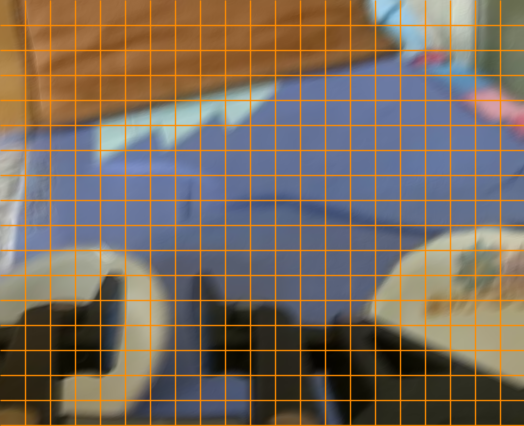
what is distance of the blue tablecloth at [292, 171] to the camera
29.0 cm or so.
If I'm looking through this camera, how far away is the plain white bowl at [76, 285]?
It's roughly 16.4 cm from the lens.
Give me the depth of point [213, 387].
It's roughly 18.5 cm from the lens.
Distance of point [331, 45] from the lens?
That's 45.7 cm.
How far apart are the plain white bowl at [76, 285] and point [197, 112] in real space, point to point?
Approximately 23.4 cm.
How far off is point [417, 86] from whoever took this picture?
Roughly 36.3 cm from the viewpoint.
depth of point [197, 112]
It's about 37.1 cm away.
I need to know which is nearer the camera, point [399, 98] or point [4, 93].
Point [399, 98], it seems.
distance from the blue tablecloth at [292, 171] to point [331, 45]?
Close to 22.5 cm.
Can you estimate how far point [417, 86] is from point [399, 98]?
2.5 cm or so.
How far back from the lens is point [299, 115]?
Close to 34.9 cm.
